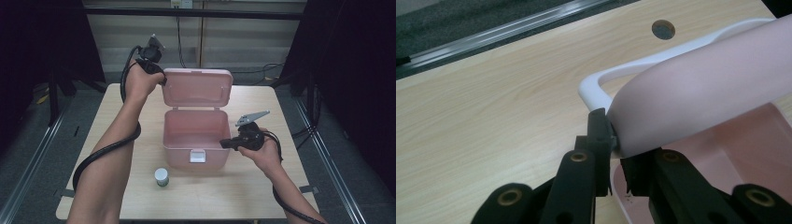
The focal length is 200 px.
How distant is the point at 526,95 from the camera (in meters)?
0.358

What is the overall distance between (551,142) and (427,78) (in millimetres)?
251

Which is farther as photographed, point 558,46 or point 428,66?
point 428,66

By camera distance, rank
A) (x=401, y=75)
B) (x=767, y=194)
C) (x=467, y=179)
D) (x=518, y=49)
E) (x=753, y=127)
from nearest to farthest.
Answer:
(x=767, y=194), (x=753, y=127), (x=467, y=179), (x=518, y=49), (x=401, y=75)

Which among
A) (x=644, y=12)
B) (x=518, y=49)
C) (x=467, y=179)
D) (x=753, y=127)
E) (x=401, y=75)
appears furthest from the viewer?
(x=401, y=75)

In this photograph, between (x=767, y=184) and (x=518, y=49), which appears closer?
(x=767, y=184)

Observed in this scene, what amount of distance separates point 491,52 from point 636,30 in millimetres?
286

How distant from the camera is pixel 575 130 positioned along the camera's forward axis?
344 mm

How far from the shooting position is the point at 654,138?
73mm

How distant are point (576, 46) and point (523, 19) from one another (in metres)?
0.958

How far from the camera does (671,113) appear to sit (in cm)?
6.7

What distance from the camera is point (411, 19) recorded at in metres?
1.136

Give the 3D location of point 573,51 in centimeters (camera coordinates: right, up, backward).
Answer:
(-3.9, 11.5, -38.8)

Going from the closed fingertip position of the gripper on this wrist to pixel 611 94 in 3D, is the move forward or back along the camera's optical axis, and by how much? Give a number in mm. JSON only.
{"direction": "forward", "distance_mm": 253}

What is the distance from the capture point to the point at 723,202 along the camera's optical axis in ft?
0.170

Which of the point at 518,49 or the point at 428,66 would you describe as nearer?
the point at 518,49

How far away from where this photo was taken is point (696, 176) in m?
0.062

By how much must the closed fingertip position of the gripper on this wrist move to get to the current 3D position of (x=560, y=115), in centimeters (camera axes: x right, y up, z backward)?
(-6.7, 0.2, -23.7)

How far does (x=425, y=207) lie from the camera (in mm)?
298

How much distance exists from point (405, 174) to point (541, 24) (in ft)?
3.459

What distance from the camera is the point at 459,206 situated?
0.987ft

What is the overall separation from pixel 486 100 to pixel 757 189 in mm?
378

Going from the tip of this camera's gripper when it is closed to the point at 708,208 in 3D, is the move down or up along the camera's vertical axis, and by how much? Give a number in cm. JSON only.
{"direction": "down", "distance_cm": 1.7}

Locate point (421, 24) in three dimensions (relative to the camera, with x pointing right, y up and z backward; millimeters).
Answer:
(-970, 497, -1133)

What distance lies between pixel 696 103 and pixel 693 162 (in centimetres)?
31.3

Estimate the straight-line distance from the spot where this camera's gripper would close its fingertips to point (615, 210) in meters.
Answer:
0.246

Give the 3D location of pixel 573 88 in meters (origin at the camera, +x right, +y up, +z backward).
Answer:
(-0.036, 0.043, -0.366)
